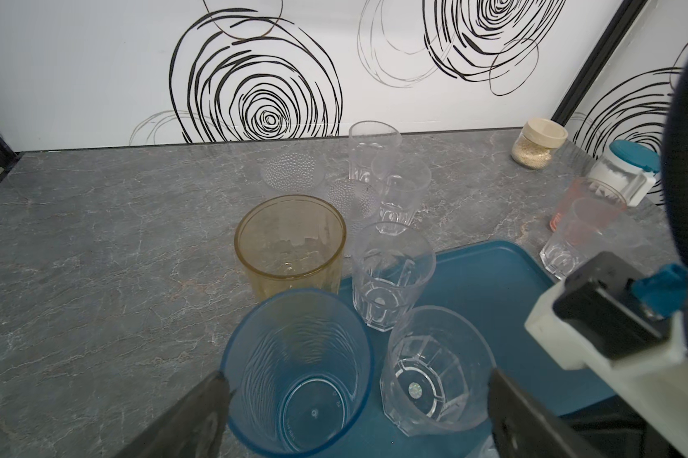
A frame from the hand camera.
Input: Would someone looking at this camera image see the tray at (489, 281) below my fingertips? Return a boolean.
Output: False
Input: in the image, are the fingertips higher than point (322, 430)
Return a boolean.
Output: True
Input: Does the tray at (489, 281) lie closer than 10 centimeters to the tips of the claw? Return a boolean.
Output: False
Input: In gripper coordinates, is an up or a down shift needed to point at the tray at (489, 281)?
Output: Down
